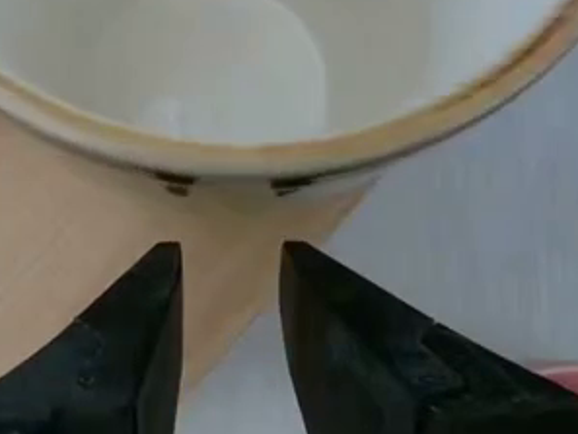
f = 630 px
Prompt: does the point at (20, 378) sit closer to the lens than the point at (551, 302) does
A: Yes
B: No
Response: A

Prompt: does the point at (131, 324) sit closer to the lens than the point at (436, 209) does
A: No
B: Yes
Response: B

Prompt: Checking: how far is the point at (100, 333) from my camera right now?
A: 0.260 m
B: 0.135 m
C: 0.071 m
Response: C

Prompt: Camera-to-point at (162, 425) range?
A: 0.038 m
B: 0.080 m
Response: B

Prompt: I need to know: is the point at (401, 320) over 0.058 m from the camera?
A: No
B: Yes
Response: B

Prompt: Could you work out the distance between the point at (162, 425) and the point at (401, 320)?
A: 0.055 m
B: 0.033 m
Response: B

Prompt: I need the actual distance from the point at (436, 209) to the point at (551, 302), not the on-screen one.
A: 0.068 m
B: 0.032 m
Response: A

